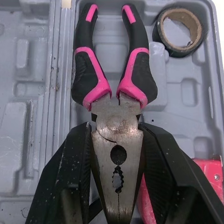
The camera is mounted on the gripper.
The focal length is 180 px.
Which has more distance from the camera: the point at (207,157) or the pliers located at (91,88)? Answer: I'd go with the point at (207,157).
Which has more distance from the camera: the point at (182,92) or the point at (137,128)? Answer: I'd go with the point at (182,92).
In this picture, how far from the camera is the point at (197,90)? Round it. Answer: The depth is 0.15 metres.
